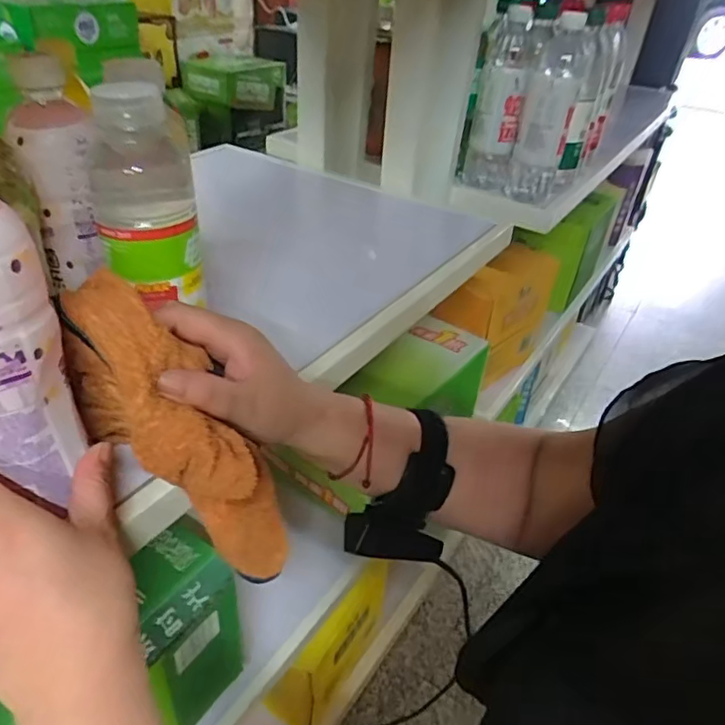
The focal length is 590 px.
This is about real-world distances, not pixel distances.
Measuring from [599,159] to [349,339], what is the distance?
736 millimetres

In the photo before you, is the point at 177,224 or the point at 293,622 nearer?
the point at 177,224

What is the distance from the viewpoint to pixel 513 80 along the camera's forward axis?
802mm

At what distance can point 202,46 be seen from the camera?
81.19 inches

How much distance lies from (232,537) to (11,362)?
0.624ft

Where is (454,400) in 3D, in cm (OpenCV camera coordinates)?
(11.9, 5.0, 76.9)

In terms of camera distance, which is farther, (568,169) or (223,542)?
(568,169)

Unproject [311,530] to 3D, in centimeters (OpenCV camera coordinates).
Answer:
(-7.0, 23.0, 79.2)

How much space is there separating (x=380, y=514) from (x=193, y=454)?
0.157m

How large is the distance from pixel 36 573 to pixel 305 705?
0.722 m

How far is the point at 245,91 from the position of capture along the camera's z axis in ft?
6.556

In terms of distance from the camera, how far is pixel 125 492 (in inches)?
14.06

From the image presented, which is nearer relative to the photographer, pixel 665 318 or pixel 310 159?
pixel 310 159

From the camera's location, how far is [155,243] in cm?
36.4

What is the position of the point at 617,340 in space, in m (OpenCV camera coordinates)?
(0.959, -0.080, 2.262)

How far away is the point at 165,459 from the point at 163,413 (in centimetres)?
2.5

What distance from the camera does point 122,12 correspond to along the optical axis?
1443 millimetres

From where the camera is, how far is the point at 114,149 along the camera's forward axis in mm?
345

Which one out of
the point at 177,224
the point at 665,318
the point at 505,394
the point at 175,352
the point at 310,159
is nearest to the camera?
the point at 175,352

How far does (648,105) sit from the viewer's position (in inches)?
43.32

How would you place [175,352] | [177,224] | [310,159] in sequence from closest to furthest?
[175,352] → [177,224] → [310,159]

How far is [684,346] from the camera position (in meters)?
2.455

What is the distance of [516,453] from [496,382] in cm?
65.4
